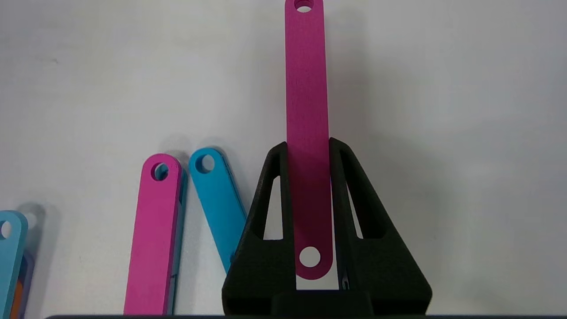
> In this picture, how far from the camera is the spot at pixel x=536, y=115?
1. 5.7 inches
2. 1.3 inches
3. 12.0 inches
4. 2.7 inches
1.
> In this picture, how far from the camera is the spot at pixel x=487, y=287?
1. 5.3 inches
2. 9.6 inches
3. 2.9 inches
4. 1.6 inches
1.
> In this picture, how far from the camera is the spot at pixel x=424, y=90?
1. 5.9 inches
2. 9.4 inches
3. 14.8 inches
1.
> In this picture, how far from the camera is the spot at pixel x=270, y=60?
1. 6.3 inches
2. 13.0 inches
1.
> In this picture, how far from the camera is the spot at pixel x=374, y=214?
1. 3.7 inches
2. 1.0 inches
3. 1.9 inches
1.
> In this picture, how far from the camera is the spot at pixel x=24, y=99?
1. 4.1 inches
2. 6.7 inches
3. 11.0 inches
2.
